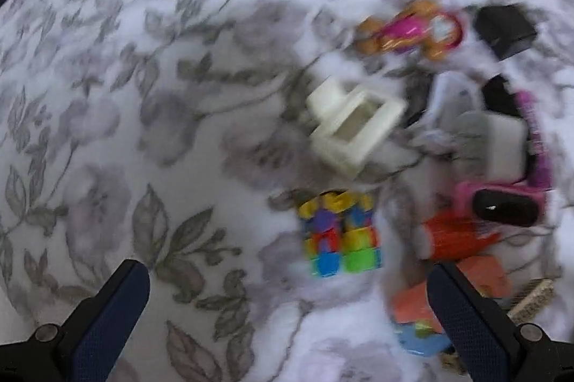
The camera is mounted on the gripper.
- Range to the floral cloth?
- I'd say 8.8 inches.
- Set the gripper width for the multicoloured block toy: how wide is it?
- That'd be about 1.5 inches.
